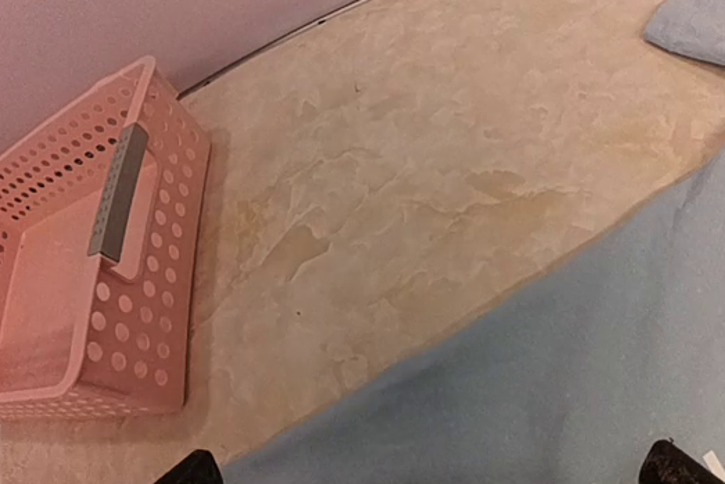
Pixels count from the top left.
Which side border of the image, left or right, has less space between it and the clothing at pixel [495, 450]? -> right
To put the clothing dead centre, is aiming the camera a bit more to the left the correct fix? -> no
